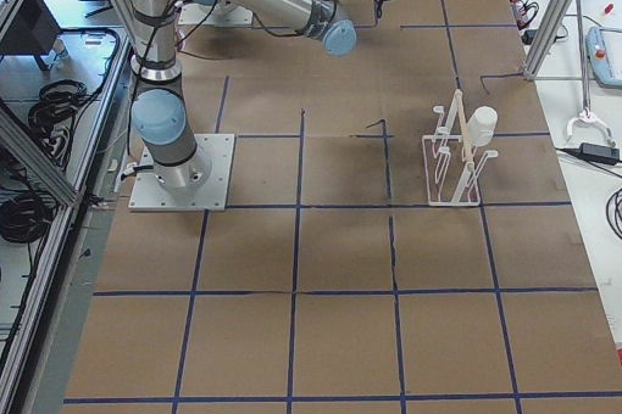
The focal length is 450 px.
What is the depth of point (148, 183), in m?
1.205
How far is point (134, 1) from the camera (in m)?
0.935
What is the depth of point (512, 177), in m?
1.221
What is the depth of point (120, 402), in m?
0.947
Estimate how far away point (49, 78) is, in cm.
234.4
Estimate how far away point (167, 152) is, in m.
1.079
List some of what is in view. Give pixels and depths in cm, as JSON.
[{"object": "white ikea cup", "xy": [482, 126], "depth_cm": 112.0}, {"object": "white wire cup rack", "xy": [453, 167], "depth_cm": 123.7}, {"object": "black power adapter", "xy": [594, 152], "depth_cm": 133.4}]
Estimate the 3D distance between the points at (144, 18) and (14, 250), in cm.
141.2
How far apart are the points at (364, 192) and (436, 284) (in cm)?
31.2
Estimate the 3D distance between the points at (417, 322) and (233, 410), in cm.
44.0
